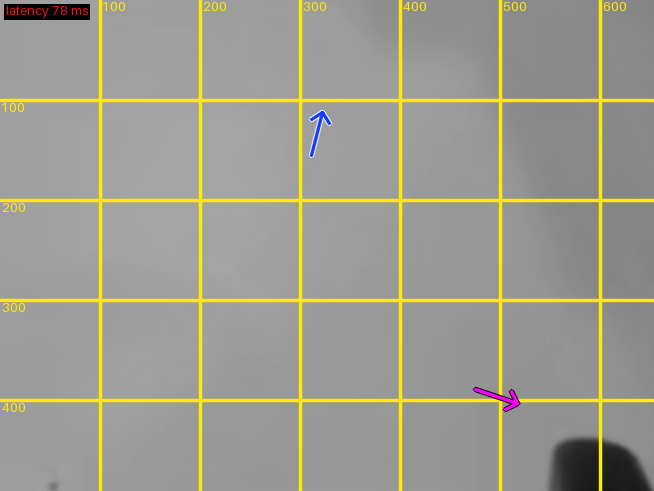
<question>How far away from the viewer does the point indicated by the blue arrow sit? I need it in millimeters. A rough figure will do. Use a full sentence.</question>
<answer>From where the picture was taken, the point indicated by the blue arrow is about 435mm away.</answer>
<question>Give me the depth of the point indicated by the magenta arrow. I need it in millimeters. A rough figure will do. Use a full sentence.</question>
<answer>Along the camera's viewing axis, the point indicated by the magenta arrow is 470mm out.</answer>
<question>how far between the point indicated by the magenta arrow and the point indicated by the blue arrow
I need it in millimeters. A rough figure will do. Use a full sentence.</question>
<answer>The estimated distance from the point indicated by the blue arrow to the point indicated by the magenta arrow is 129mm.</answer>
